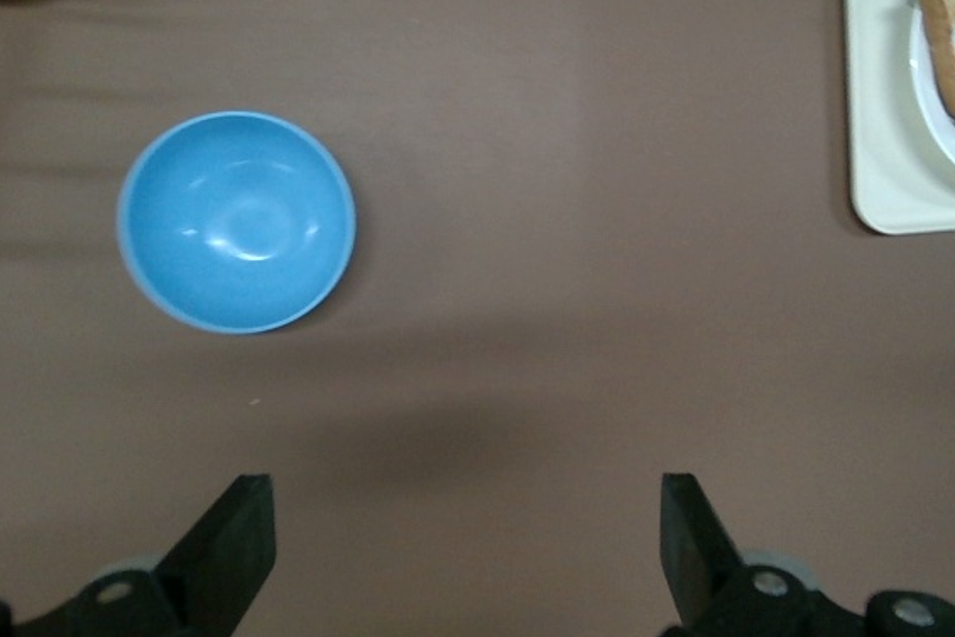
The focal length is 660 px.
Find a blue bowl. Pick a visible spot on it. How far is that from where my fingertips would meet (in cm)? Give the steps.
Where the fingertips would meet: at (469, 488), depth ≈ 16.4 cm
Blue bowl: at (237, 206), depth ≈ 43.1 cm
Ahead = object depth - fingertip depth = 43.1 - 16.4 = 26.7 cm
Right of the fingertips ≈ -17.0 cm
Down from the fingertips ≈ -8.4 cm
Straight-line distance = √(ahead² + right² + down²) = √(26.7² + (-17.0)² + (-8.4)²) = 32.7 cm
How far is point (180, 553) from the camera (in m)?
0.116
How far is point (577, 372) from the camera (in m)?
0.487
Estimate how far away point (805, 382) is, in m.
0.518
